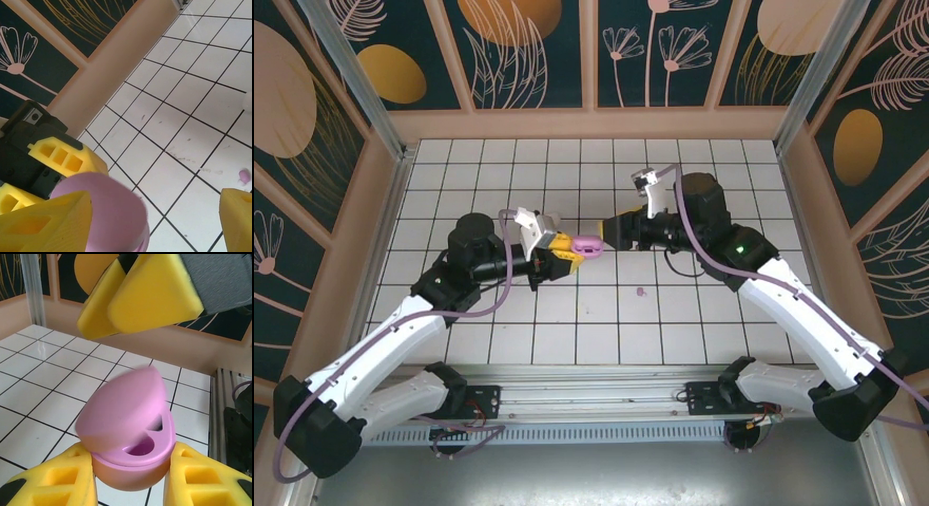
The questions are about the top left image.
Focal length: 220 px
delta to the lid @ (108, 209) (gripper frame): 1.0 inches to the left; 1.0 inches down; 0.7 inches forward
